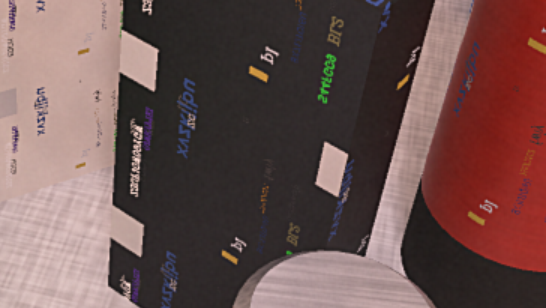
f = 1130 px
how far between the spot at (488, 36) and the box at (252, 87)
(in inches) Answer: ~3.7 inches
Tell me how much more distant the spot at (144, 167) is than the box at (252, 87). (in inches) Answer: ~2.0 inches
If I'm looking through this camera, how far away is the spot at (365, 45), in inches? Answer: ~12.1 inches
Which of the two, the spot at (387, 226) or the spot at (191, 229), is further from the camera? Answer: the spot at (387, 226)
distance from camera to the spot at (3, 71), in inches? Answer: ~16.8 inches
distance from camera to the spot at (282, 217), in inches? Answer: ~14.3 inches
